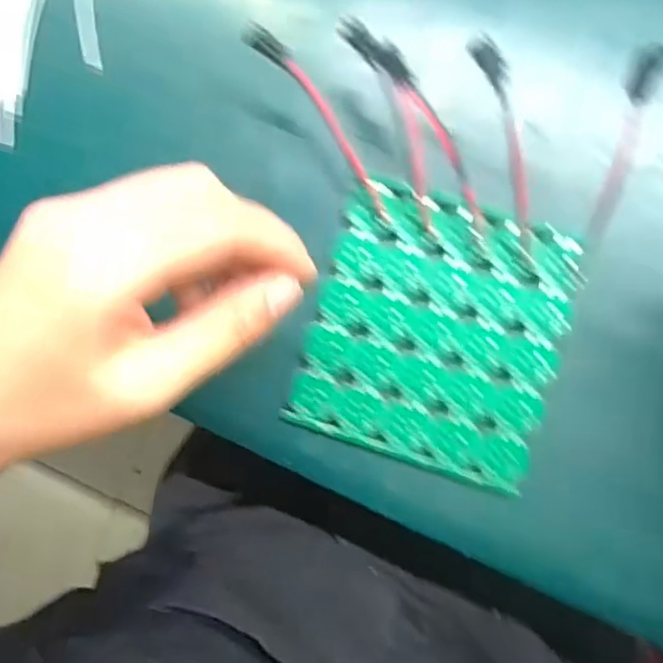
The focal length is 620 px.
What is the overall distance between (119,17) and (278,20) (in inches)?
3.11

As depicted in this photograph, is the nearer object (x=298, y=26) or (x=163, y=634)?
(x=163, y=634)

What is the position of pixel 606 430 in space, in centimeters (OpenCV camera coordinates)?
(12.4, 4.4, 29.5)

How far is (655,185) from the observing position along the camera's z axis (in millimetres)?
288

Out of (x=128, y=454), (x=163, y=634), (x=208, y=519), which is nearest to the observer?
(x=163, y=634)

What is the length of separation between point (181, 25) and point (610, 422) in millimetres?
279

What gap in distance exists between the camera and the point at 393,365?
28.7 cm

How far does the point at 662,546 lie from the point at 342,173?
219mm

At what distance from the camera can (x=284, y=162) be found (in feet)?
0.947

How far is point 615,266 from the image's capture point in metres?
0.290

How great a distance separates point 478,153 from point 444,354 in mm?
95

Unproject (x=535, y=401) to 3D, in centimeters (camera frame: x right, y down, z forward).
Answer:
(8.9, 3.0, 28.4)

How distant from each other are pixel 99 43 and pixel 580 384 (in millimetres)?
282

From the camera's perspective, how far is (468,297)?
0.931 ft

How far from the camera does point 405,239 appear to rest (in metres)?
0.284

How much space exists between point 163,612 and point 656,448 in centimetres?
22.9

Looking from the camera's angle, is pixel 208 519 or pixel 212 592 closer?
pixel 212 592

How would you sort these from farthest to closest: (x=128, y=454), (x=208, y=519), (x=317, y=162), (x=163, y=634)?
1. (x=128, y=454)
2. (x=208, y=519)
3. (x=317, y=162)
4. (x=163, y=634)

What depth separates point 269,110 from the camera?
0.294 metres

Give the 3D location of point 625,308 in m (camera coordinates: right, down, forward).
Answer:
(0.133, -0.011, 0.291)

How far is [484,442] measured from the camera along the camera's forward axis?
0.943 ft

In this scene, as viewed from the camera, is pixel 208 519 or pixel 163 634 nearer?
pixel 163 634

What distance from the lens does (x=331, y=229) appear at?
283 millimetres
